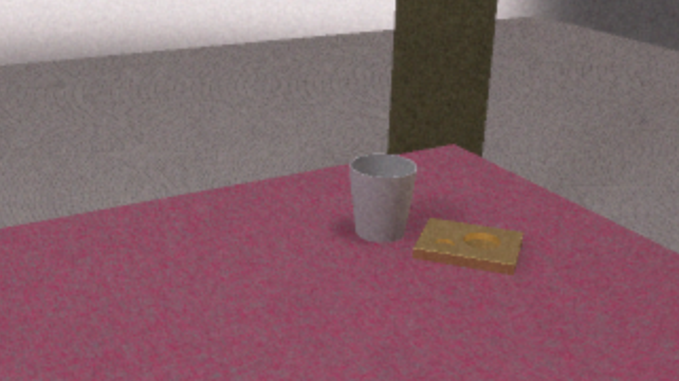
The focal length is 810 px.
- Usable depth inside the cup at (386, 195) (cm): 7
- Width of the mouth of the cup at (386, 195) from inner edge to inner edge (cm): 6
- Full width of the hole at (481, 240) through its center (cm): 4
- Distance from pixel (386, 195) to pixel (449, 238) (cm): 8
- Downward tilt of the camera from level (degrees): 23
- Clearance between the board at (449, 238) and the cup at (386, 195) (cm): 2
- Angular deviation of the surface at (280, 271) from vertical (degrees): 90
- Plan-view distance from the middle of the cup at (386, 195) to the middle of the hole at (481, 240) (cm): 10
